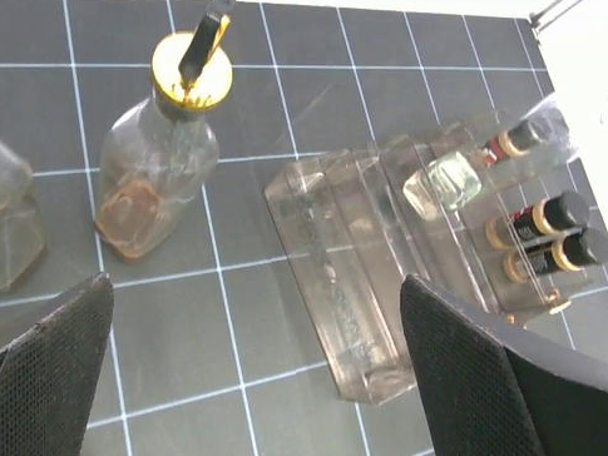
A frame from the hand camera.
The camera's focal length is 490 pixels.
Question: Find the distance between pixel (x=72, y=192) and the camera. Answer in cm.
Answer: 42.1

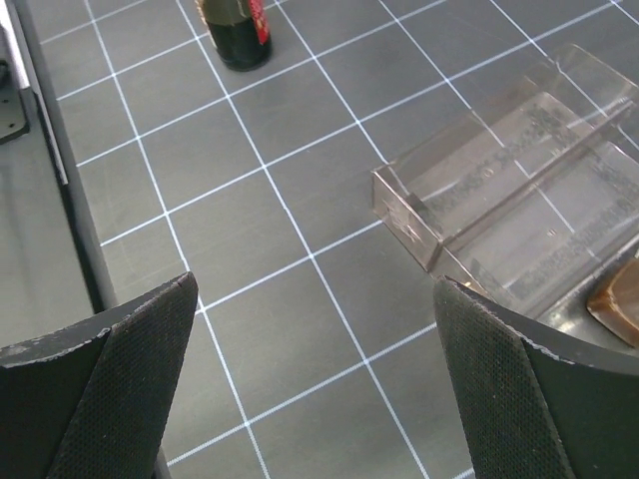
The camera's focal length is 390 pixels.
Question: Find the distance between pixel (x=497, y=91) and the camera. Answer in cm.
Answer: 40.6

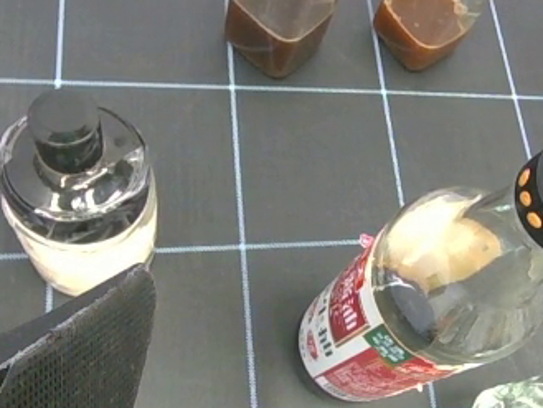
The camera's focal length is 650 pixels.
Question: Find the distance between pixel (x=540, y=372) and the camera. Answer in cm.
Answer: 38.7

